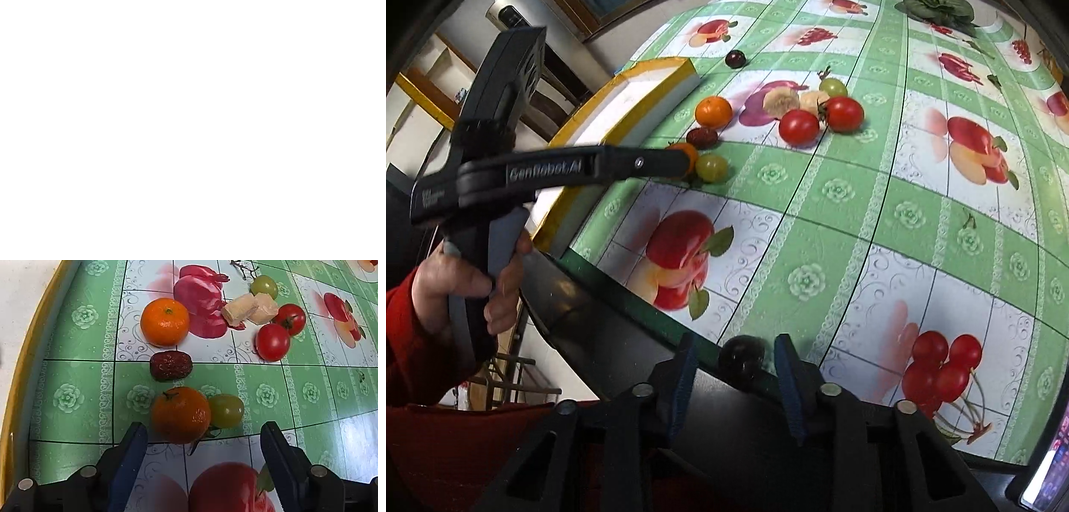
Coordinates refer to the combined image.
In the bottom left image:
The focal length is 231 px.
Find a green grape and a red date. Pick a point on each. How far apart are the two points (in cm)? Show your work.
Green grape: pixel (226, 411), depth ≈ 14.6 cm
Red date: pixel (171, 366), depth ≈ 15.2 cm
Gap in the image plane ≈ 4.6 cm
Depth gap = 15.2 - 14.6 = 0.6 cm
Straight-line distance = √(gap in the image plane² + depth gap²) = √(4.6² + 0.6²) = 4.6 cm
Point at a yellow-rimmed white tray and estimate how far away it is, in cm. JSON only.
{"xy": [39, 308], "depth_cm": 10.7}
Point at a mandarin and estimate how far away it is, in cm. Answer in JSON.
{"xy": [181, 415], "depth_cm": 12.5}
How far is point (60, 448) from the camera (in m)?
0.121
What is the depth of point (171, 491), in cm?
13.2
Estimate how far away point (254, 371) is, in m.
0.189
